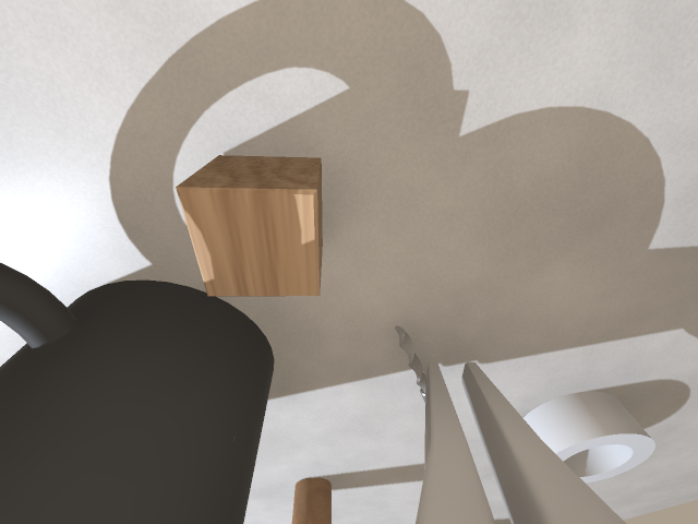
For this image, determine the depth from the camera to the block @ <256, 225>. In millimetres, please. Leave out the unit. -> 55
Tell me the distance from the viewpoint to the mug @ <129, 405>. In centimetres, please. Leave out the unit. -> 6.1
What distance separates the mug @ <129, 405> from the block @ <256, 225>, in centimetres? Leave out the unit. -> 4.7
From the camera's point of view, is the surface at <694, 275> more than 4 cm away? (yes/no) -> yes
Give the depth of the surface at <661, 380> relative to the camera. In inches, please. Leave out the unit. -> 5.3
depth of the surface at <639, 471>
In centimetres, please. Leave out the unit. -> 18.9
